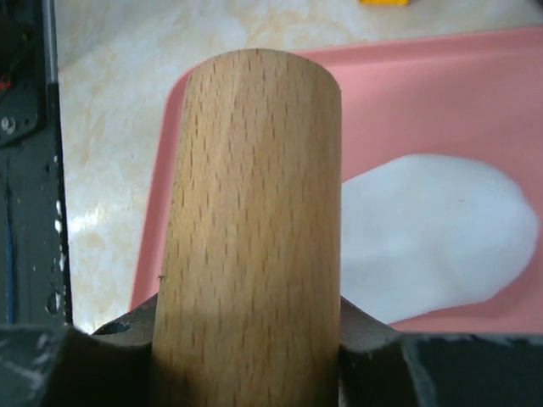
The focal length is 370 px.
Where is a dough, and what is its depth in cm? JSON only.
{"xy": [439, 220], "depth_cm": 18.0}
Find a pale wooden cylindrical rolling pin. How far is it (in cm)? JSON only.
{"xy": [244, 348], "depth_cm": 5.3}
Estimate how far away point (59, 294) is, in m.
0.300
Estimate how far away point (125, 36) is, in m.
0.326
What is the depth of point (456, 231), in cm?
17.4
